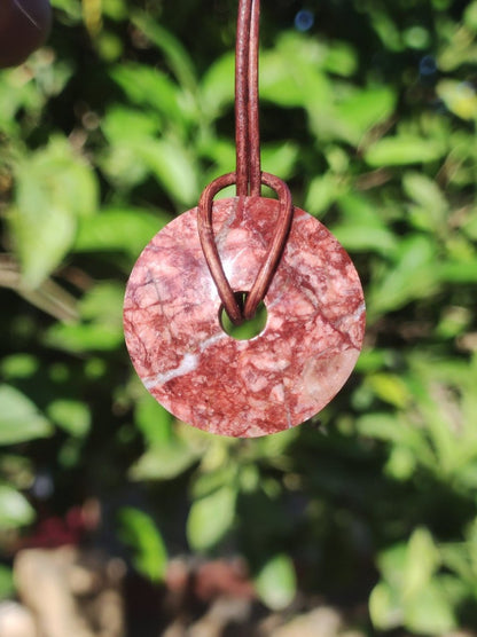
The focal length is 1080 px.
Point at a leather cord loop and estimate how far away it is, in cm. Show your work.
Position in the image: (270, 258)
Edge pixels: (236, 323), (262, 173)
Size in the image = sqrt((262 - 236)^2 + (323 - 173)^2) = 152 px
Physical size ≈ 2.7 cm
Distance = focal length * physical size / size in the image = 1080 * 2.7 / 152 = 19.2 cm
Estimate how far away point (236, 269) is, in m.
0.19
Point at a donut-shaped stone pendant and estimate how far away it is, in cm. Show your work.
Position in the image: (262, 360)
Edge pixels: (126, 330), (362, 312)
Size in the image = sqrt((362 - 126)^2 + (330 - 312)^2) = 237 px
Physical size ≈ 4.3 cm
Distance = focal length * physical size / size in the image = 1080 * 4.3 / 237 = 19.6 cm
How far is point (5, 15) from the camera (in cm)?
20.8
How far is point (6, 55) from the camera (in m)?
0.21
